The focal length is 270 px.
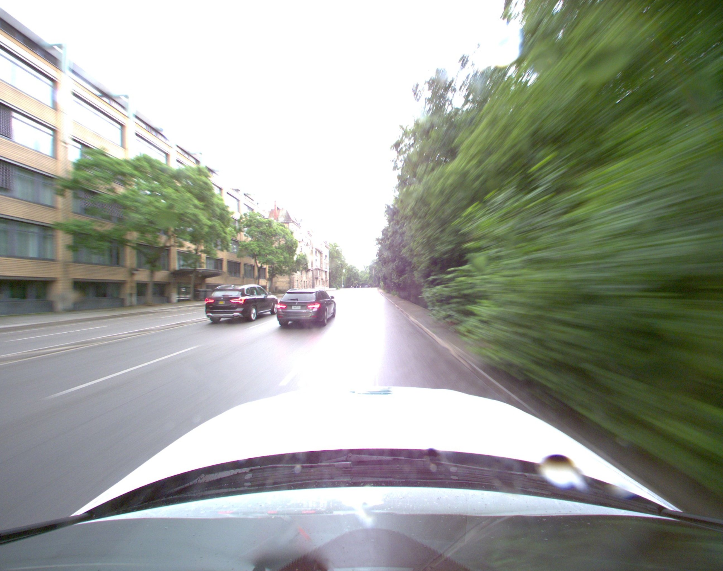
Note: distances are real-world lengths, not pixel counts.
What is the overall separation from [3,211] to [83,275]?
6662 mm

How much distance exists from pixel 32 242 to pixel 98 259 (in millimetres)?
4560

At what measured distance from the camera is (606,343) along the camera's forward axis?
2.37 meters

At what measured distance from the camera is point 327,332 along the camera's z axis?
877 centimetres

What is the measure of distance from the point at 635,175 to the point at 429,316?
337 inches

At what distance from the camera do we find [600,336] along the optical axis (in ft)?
7.68

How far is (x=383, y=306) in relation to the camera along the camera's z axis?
18.9 meters

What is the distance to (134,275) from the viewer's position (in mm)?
28722

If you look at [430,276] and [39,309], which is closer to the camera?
[430,276]

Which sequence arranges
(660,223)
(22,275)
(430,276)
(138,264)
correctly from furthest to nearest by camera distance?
1. (138,264)
2. (22,275)
3. (430,276)
4. (660,223)

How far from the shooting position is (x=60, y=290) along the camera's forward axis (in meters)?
22.1

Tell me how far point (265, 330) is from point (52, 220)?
25974 millimetres

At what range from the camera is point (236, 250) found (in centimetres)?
5060

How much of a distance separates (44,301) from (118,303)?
5.75 m

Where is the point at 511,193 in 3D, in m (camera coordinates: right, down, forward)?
(2.14, -1.32, 4.01)

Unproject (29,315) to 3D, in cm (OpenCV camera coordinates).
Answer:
(-2516, 232, 2023)

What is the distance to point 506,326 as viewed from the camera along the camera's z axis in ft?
12.6

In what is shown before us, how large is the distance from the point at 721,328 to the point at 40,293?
34593 mm

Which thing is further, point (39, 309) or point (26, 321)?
point (39, 309)

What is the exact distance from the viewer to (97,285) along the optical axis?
93.1 ft

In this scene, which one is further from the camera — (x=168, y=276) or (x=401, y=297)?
(x=168, y=276)

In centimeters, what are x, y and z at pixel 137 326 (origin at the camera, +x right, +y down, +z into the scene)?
(-970, 177, 1145)

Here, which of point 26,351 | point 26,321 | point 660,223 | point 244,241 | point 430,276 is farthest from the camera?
point 244,241
